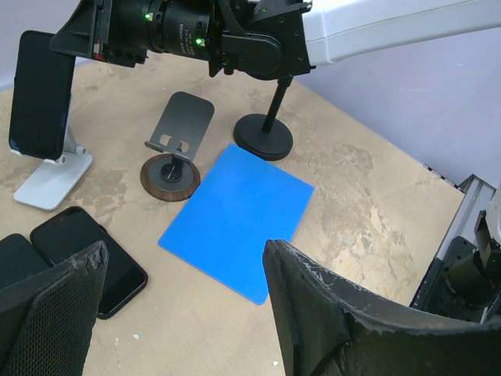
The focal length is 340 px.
(1) Hit the black phone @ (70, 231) from its right side, as seen in the image: would it move toward the picture's middle?
Solution: No
(2) If every pixel's x were replaced by width minus x, which side would the black phone land on, right or left?
Solution: Right
